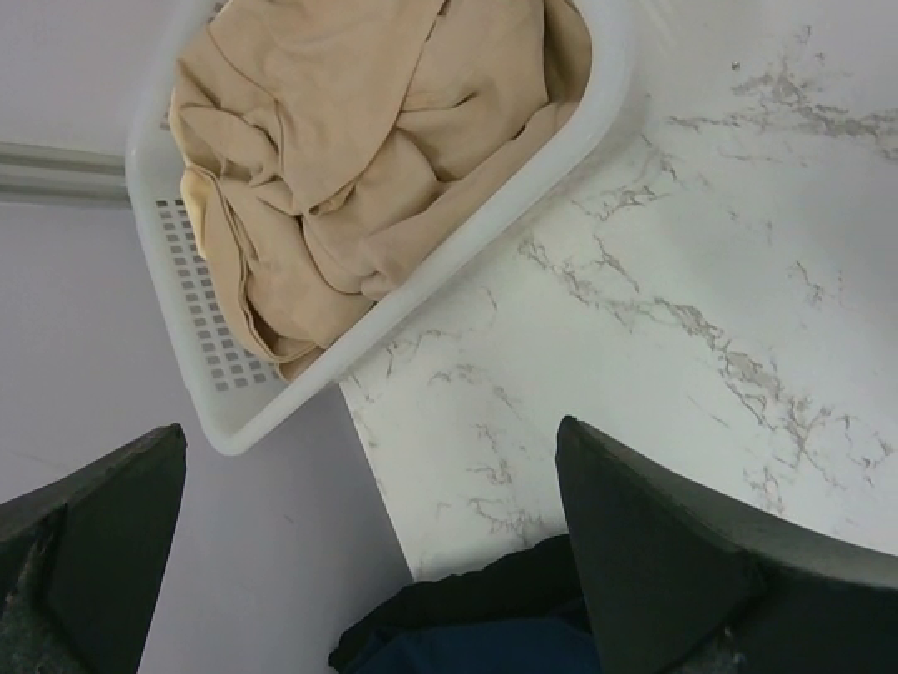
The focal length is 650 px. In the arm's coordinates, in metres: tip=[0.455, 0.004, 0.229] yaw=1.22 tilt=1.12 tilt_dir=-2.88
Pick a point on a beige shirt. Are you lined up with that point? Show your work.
Beige shirt: at (363, 95)
Where the gripper would land if lowered straight down: (736, 382)
Offset right in the picture ≈ -0.161 m
Offset up in the picture ≈ 0.149 m
Picture right, in the arm's axes = (cos(yaw), sin(yaw)) = (cos(1.22), sin(1.22)) = (0.344, 0.939)
Picture up, in the arm's axes = (-sin(yaw), cos(yaw)) = (-0.939, 0.344)
Move = offset right * picture right + offset up * picture up = -0.161 * (0.344, 0.939) + 0.149 * (-0.939, 0.344) = (-0.195, -0.100) m
Target = tip + move = (0.455, 0.004) + (-0.195, -0.100) = (0.260, -0.096) m
Length of the move = sqrt((-0.195)^2 + (-0.100)^2) = 0.219 m
Lined up (within 0.02 m)? 0.219 >= 0.02, so no
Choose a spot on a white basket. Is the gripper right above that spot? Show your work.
White basket: at (241, 396)
Where the gripper would land if lowered straight down: (736, 382)
Offset right in the picture ≈ -0.285 m
Offset up in the picture ≈ -0.023 m
Picture right, in the arm's axes = (cos(yaw), sin(yaw)) = (cos(1.22), sin(1.22)) = (0.344, 0.939)
Picture up, in the arm's axes = (-sin(yaw), cos(yaw)) = (-0.939, 0.344)
Move = offset right * picture right + offset up * picture up = -0.285 * (0.344, 0.939) + (-0.023) * (-0.939, 0.344) = (-0.076, -0.276) m
Target = tip + move = (0.455, 0.004) + (-0.076, -0.276) = (0.379, -0.272) m
Length of the move = sqrt((-0.076)^2 + (-0.276)^2) = 0.286 m
Lined up (within 0.02 m)? 0.286 >= 0.02, so no
